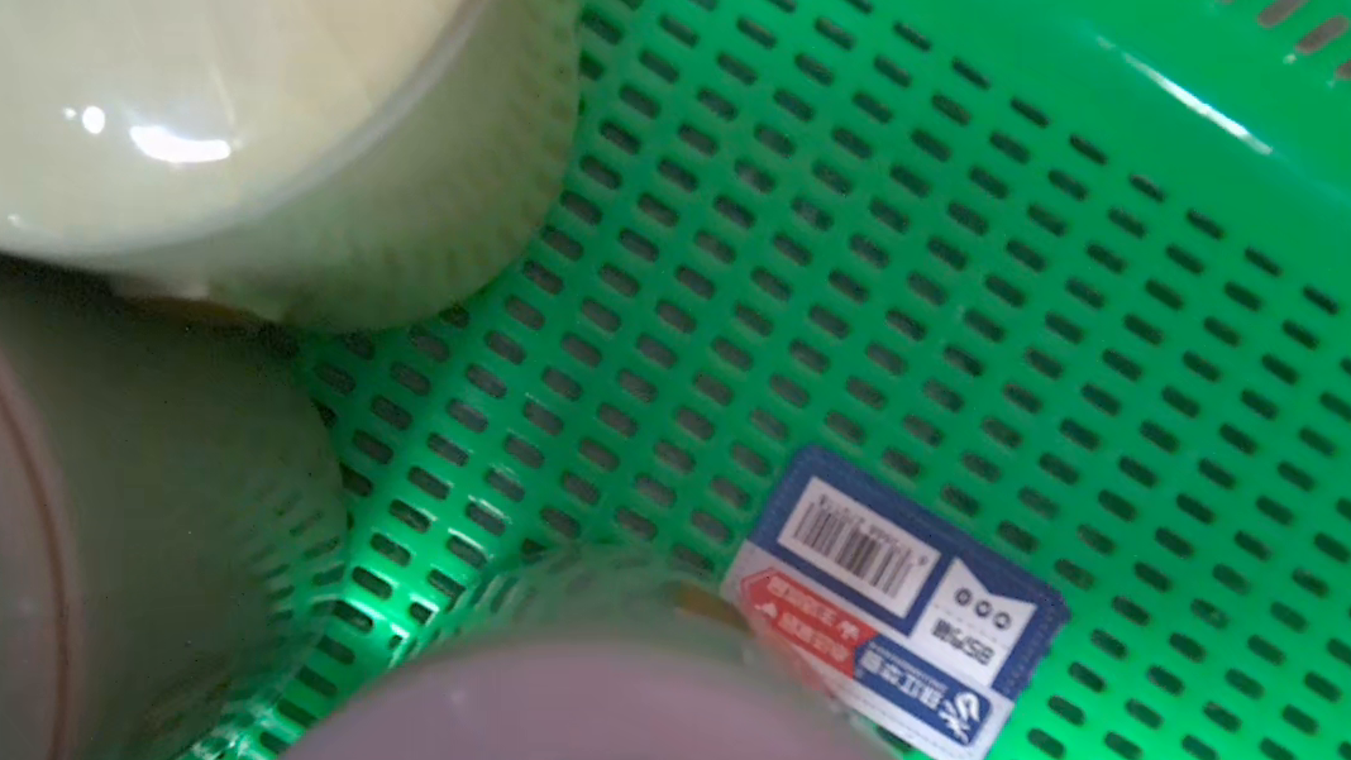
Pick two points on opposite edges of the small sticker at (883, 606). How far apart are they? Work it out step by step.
Actual size ≈ 5.5 cm
Edge pixels: (754, 527), (1021, 690)
Apparent size = √((1021 − 754)² + (690 − 527)²) = 313 px
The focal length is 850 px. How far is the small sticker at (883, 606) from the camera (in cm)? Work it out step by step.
Depth = focal length × actual size ÷ apparent size = 850 × 5.5 ÷ 313 = 14.9 cm
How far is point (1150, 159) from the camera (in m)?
0.148
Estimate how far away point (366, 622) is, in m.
0.156
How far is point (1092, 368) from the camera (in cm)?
15.0
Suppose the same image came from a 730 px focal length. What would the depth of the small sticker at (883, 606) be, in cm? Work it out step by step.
Depth = focal length × actual size ÷ apparent size = 730 × 5.5 ÷ 313 = 12.8 cm
